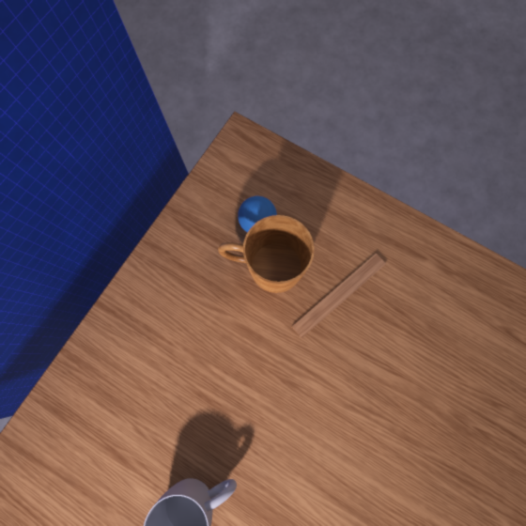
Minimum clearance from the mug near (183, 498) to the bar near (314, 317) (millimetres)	194 mm
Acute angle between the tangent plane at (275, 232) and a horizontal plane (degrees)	87 degrees
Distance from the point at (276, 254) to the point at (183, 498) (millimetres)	345 mm
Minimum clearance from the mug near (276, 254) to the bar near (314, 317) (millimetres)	42 mm
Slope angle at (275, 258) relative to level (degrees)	0 degrees
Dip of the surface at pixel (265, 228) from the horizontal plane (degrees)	87 degrees
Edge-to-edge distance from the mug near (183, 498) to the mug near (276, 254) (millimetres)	236 mm
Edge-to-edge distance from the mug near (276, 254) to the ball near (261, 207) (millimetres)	8 mm
